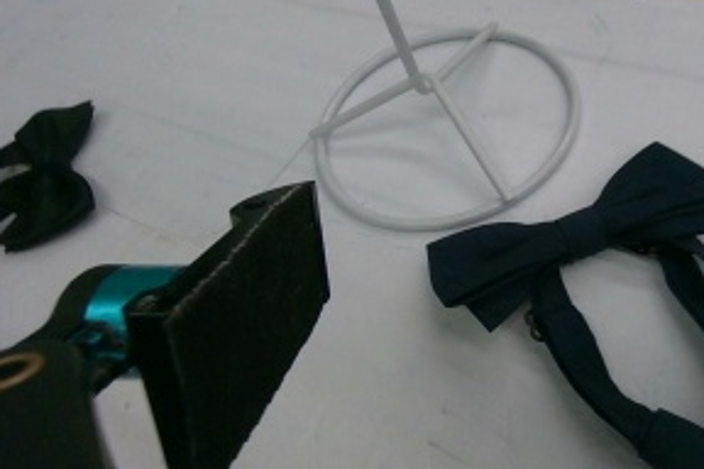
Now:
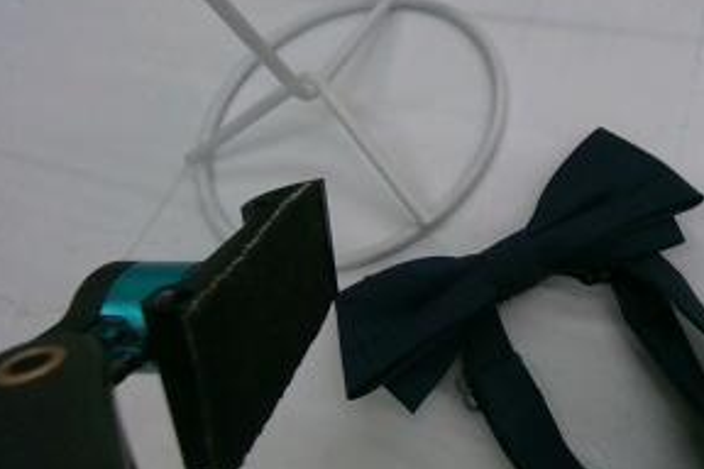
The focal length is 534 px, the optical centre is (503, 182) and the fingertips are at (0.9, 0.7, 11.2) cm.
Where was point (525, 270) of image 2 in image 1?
[589, 235]
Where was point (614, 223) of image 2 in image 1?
[665, 206]
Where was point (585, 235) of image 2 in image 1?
[640, 213]
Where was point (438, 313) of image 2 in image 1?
[517, 259]
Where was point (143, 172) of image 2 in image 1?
[269, 142]
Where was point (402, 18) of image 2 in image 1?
[496, 48]
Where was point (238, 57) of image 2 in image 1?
[357, 65]
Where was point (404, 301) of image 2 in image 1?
[485, 251]
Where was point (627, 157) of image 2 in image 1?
[677, 164]
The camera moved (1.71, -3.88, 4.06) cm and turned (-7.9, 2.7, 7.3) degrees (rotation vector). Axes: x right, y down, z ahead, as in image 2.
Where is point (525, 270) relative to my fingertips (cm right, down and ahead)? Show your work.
Same point in image 1: (589, 235)
Lens distortion: small
Without the rotation = (589, 235) rotated by (7.9, -2.7, -7.3) degrees = (564, 152)
Shift in y = 152 - 270 = -118 px
Pixels from centre = 152 - 182 = -30 px
Depth = (focal length × move down - pixels from centre × move ahead) / shift = (534 × (-3.88) - (-30) × 4.06) / (-118) = (-2071.92 - (-121.8)) / (-118) = -1950.12 / (-118) = 16.5 cm
Right of the camera = (x - centre x) × depth / focal length = (525 - 503) × 16.5 / 534 = 0.7 cm
Down from the camera = (y - centre y) × depth / focal length = (270 - 182) × 16.5 / 534 = 2.7 cm
Offset = (right, down, depth) - fingertips = (0.7, 2.7, 16.5) - (0.9, 0.7, 11.2) = (-0.2, 2.0, 5.3) cm
Between the fingers? no
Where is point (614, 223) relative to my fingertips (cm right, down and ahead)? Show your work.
Same point in image 1: (665, 206)
Lens distortion: small
Without the rotation = (665, 206) rotated by (7.9, -2.7, -7.3) degrees = (636, 113)
Shift in y = 113 - 223 = -110 px
Pixels from centre = 113 - 182 = -69 px
Depth = (focal length × move down - pixels from centre × move ahead) / shift = (534 × (-3.88) - (-69) × 4.06) / (-110) = (-2071.92 - (-280.14)) / (-110) = -1791.78 / (-110) = 16.3 cm
Right of the camera = (x - centre x) × depth / focal length = (614 - 503) × 16.3 / 534 = 3.4 cm
Down from the camera = (y - centre y) × depth / focal length = (223 - 182) × 16.3 / 534 = 1.3 cm
Offset = (right, down, depth) - fingertips = (3.4, 1.3, 16.3) - (0.9, 0.7, 11.2) = (2.5, 0.6, 5.1) cm
Between the fingers? no
